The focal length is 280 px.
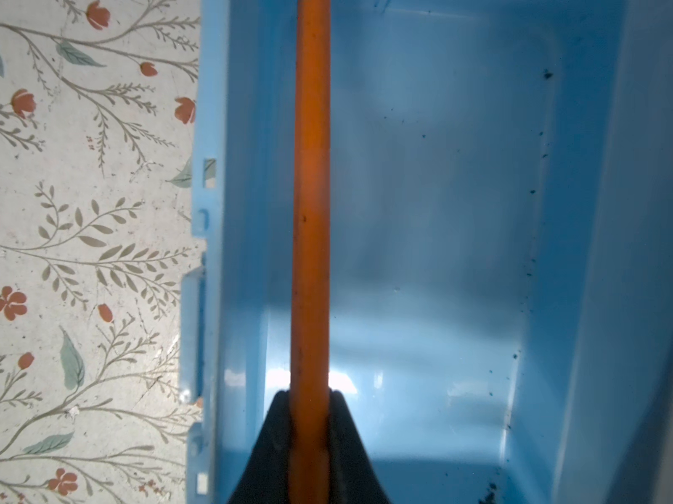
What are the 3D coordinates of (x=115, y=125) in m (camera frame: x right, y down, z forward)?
(-0.108, -0.058, 0.127)

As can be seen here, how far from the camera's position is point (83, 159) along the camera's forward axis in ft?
0.42

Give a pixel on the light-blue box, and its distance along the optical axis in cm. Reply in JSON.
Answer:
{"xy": [467, 196], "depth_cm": 14.9}

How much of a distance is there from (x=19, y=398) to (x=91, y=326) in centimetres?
5.5

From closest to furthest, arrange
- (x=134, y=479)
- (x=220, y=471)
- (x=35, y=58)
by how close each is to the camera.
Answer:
1. (x=220, y=471)
2. (x=35, y=58)
3. (x=134, y=479)

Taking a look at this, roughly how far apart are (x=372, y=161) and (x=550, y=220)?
0.09m

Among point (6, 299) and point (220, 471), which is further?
point (6, 299)

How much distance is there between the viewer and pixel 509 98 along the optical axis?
14.5cm

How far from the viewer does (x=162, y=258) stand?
0.14 meters

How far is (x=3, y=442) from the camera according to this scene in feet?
0.45

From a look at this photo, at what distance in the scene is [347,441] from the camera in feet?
0.23

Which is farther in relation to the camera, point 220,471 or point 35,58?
point 35,58

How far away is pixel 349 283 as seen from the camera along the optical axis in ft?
0.48

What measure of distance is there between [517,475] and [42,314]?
10.25 inches

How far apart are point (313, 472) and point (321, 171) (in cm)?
7.4

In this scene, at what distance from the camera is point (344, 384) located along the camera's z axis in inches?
6.02

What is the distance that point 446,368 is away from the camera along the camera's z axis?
159 mm

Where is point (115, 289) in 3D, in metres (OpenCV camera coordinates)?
(-0.114, 0.018, 0.136)
